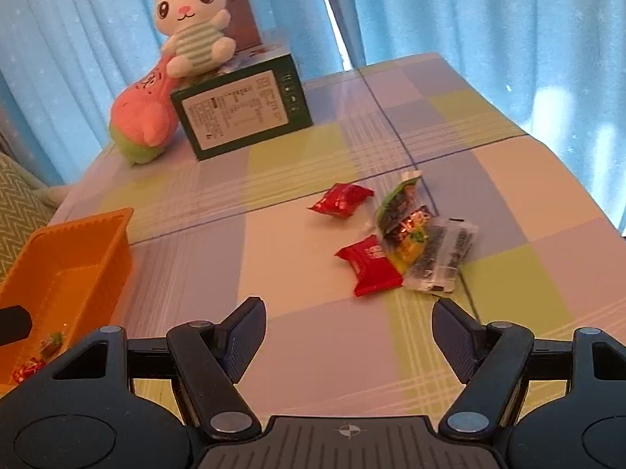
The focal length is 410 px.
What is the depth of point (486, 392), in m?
0.065
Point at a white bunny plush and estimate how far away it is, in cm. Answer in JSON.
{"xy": [192, 14], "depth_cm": 54.0}
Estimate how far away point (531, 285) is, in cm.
33.3
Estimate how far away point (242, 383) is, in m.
0.320
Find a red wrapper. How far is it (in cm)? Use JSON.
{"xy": [375, 273], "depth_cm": 36.9}
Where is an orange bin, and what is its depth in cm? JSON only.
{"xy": [69, 273], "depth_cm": 49.0}
